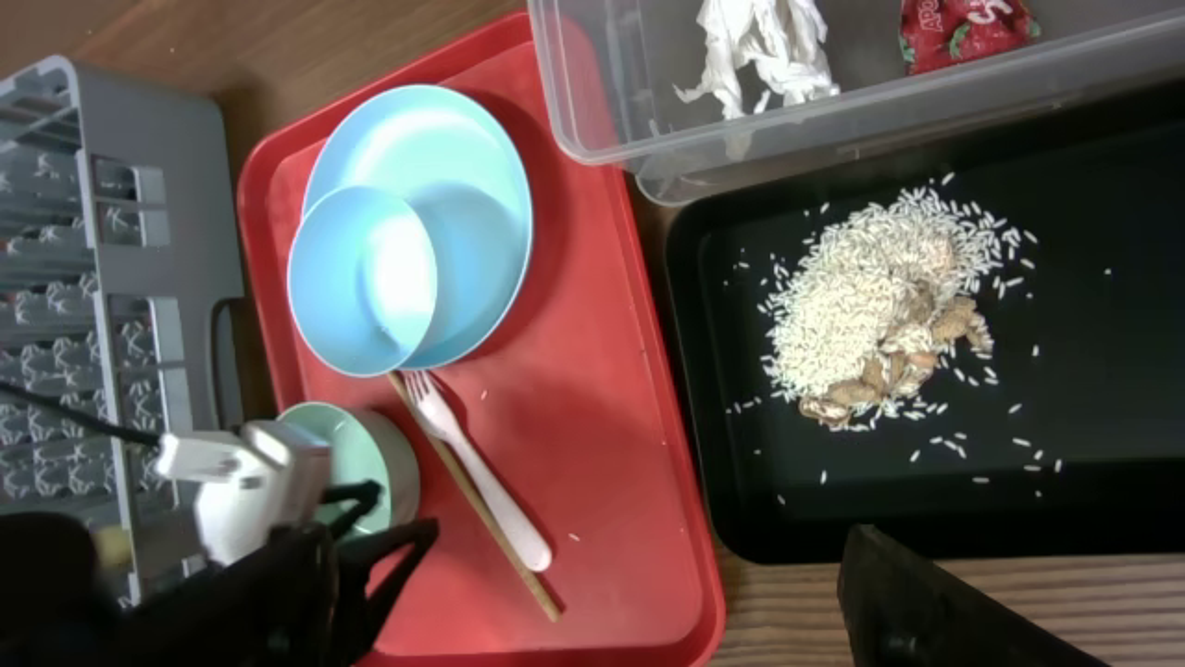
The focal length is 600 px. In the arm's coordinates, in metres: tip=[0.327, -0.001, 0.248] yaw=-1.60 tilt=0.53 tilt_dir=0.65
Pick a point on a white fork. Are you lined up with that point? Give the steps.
White fork: pixel (437, 419)
Going straight down, the gripper lands at: (746, 387)
Error right in the image ≈ -0.199 m
Error up in the image ≈ -0.031 m
Image right, in the arm's axes = (cos(yaw), sin(yaw)) = (cos(-1.60), sin(-1.60)) = (-0.029, -1.000)
Image up, in the arm's axes = (-sin(yaw), cos(yaw)) = (1.000, -0.029)
Move = error right * image right + error up * image up = -0.199 * (-0.029, -1.000) + (-0.031) * (1.000, -0.029) = (-0.025, 0.200) m
New position = tip + move = (0.327, -0.001) + (-0.025, 0.200) = (0.302, 0.199) m
Distance to move = sqrt((-0.025)^2 + 0.200^2) = 0.202 m
Lined up (within 0.02 m)? 0.202 >= 0.02, so no
